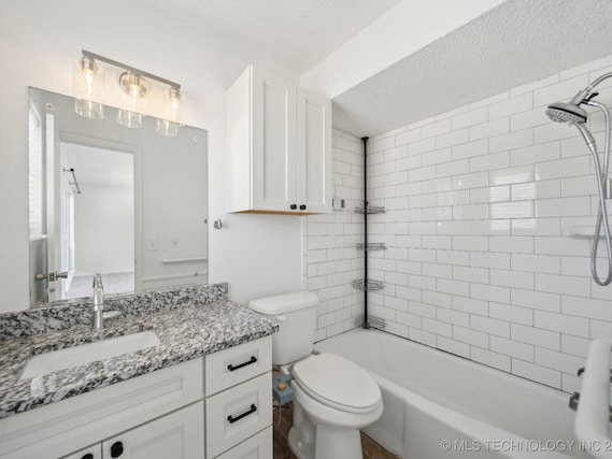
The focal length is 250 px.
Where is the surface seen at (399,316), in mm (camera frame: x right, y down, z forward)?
(773, 730, 2173)

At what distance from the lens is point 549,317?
5.03 ft

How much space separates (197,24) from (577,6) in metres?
1.80

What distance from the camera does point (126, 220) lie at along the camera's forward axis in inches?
49.2

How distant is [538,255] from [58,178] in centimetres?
256

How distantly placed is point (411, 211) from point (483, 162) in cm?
56

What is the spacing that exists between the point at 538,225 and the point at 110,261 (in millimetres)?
2365

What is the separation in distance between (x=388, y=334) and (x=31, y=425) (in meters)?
2.16

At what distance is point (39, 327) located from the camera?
3.26 ft

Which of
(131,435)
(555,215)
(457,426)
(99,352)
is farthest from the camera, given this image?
(555,215)

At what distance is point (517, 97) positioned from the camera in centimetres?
163

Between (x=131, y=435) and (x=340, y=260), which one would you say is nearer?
(x=131, y=435)

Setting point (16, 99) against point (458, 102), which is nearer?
point (16, 99)

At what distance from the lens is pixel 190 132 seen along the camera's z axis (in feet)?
4.73

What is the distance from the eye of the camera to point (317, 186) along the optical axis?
5.53 ft

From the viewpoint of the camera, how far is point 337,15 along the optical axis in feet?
4.71

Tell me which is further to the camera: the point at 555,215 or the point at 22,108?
the point at 555,215

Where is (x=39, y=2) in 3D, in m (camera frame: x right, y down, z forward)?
(-1.16, -0.99, 1.02)

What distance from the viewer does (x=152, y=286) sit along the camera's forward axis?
1317 mm

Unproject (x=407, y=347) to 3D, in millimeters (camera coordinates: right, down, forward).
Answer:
(787, 935, 2050)

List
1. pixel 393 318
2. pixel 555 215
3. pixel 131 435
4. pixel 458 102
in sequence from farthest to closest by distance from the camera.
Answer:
pixel 393 318
pixel 458 102
pixel 555 215
pixel 131 435

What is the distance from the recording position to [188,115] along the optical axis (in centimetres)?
143

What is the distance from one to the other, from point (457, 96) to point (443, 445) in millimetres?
2003
